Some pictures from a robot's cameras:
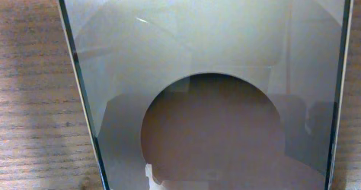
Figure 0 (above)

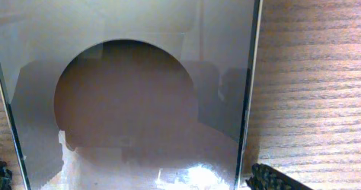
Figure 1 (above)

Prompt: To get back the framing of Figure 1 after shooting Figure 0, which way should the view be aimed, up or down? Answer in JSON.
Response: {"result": "down"}

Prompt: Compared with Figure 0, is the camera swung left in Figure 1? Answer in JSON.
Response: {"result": "no"}

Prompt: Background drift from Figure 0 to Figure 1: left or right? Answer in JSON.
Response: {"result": "left"}

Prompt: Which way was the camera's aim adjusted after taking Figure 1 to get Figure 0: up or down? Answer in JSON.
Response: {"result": "up"}

